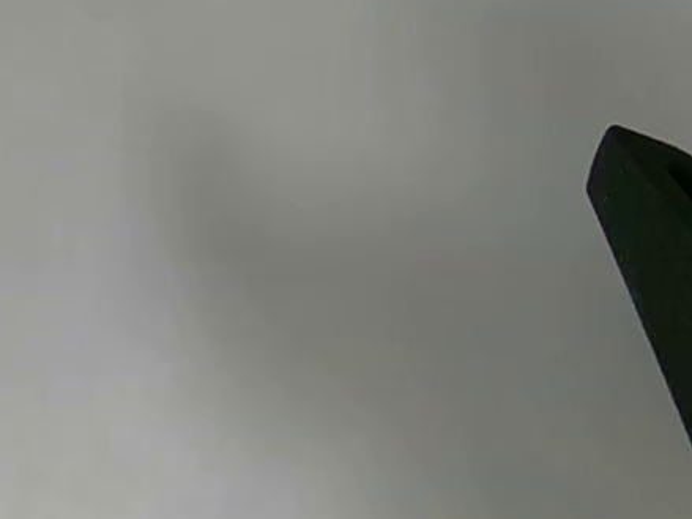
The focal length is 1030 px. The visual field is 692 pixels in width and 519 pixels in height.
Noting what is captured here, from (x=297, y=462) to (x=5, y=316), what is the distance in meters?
0.08

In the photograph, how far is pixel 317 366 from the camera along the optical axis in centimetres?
26.1

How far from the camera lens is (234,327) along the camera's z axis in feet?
0.85

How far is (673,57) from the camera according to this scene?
10.85 inches

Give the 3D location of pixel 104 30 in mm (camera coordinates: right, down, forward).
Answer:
(-65, -61, 267)

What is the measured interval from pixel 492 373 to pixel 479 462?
22 millimetres

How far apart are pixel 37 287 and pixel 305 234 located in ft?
0.23

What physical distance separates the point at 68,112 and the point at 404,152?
8.8 centimetres

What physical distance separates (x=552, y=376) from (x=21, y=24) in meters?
0.16

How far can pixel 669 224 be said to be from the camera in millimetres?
113

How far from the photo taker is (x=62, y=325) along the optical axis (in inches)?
10.16

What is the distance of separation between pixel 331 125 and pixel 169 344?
0.07 metres

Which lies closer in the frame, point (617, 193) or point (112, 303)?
point (617, 193)

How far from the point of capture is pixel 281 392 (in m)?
0.26

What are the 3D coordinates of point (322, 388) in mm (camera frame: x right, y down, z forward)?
(-7, 32, 261)

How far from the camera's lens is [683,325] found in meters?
0.11

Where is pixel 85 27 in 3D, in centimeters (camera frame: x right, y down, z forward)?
(-7.0, -6.2, 26.7)

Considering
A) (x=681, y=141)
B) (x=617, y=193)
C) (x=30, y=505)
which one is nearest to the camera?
(x=617, y=193)

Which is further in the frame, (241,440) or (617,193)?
(241,440)

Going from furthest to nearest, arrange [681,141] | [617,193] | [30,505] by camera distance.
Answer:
1. [681,141]
2. [30,505]
3. [617,193]

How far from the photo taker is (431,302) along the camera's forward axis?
0.27m

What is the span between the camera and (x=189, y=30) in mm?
269
